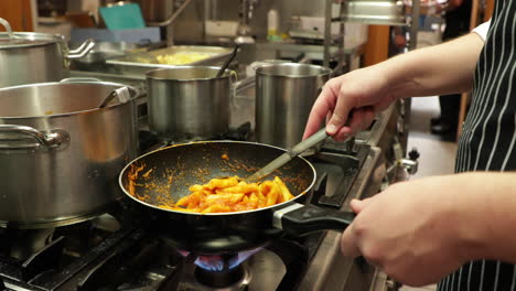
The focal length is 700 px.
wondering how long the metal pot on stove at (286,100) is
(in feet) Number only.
0.6
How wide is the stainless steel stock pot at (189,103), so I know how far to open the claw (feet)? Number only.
0.6
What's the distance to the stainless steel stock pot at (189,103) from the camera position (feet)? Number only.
4.9
